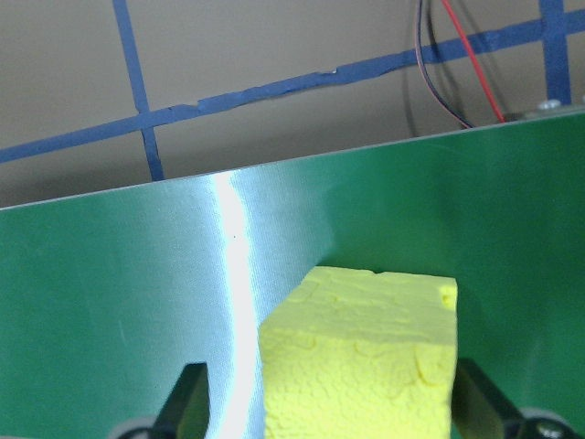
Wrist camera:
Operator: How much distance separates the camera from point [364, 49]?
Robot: 8.9 in
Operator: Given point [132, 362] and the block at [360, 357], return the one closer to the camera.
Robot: The block at [360, 357]
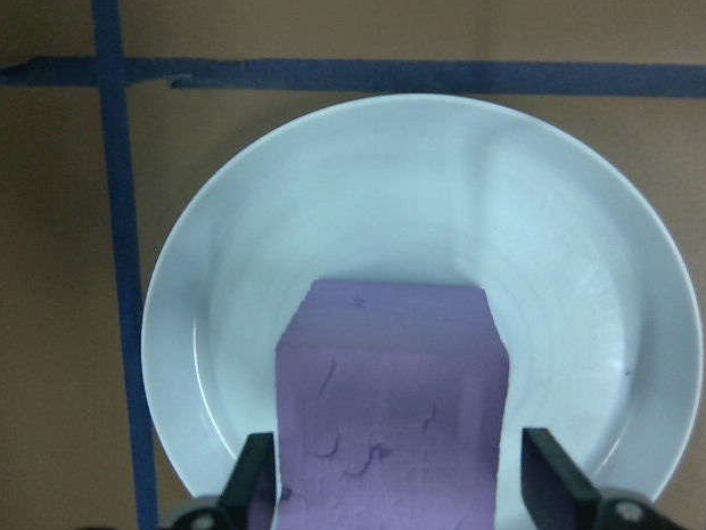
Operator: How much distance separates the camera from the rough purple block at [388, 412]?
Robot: 5.3 in
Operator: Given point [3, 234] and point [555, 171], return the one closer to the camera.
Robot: Point [555, 171]
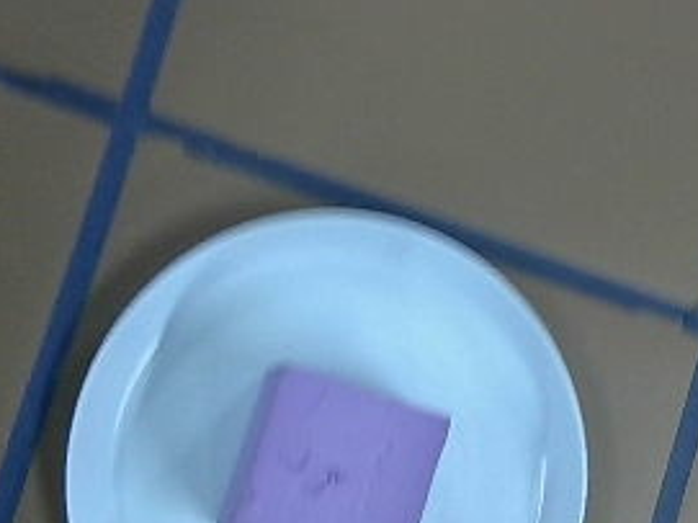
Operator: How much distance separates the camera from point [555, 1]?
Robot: 18.5 in
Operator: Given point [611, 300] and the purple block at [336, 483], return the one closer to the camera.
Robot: The purple block at [336, 483]
